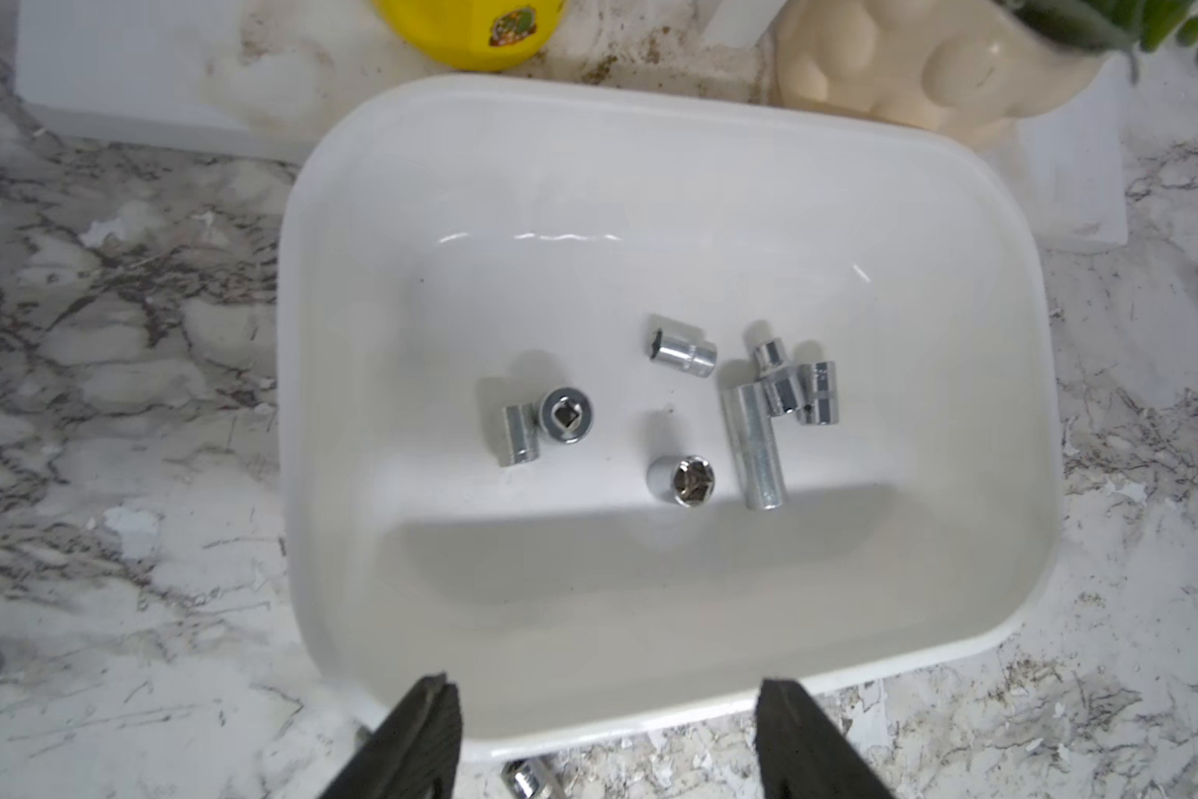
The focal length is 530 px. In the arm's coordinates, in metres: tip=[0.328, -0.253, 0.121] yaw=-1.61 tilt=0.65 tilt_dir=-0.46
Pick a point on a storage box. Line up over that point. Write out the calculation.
Storage box: pixel (579, 592)
Going straight down, the gripper lands at: (520, 584)
Offset right in the picture ≈ 0.022 m
Offset up in the picture ≈ -0.004 m
Picture right, in the arm's axes = (cos(yaw), sin(yaw)) = (cos(-1.61), sin(-1.61)) = (-0.039, -0.999)
Picture up, in the arm's axes = (-sin(yaw), cos(yaw)) = (0.999, -0.039)
Move = offset right · picture right + offset up · picture up = 0.022 · (-0.039, -0.999) + (-0.004) · (0.999, -0.039) = (-0.005, -0.022) m
New position = tip + move = (0.328, -0.253) + (-0.005, -0.022) = (0.323, -0.275) m
Distance to move = √((-0.005)² + (-0.022)²) = 0.023 m
Lined up to begin with (within 0.02 m)? 0.023 ≥ 0.02, so no
